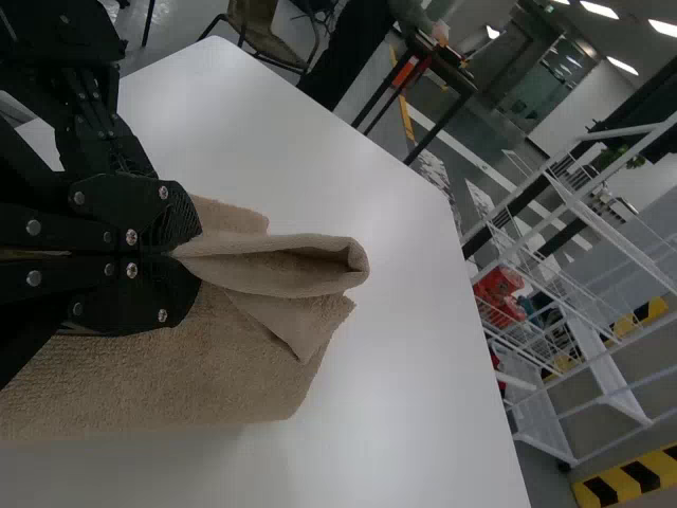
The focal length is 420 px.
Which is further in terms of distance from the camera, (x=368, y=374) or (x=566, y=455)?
(x=566, y=455)

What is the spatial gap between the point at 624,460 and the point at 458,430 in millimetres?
1878

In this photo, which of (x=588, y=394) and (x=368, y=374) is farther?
(x=588, y=394)

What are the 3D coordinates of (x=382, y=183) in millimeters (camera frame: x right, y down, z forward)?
(73, -127, 777)

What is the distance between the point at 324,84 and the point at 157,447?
99.03 inches

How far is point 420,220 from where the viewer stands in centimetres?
76.5

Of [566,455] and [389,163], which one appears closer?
[389,163]

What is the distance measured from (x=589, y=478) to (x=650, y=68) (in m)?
6.129

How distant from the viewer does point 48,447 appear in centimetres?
23.3

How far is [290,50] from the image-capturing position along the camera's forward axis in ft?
7.725

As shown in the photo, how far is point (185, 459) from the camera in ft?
0.882

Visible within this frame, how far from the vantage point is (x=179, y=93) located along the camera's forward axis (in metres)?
0.570

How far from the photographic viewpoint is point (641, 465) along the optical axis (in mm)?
1734

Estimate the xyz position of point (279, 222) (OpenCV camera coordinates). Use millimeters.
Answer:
(-77, -35, 507)

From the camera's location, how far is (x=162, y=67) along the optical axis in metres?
0.590

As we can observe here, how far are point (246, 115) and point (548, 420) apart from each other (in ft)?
6.831

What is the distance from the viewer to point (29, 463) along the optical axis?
224 millimetres

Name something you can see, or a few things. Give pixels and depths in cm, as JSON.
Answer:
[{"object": "towel", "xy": [160, 370], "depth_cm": 25.5}]
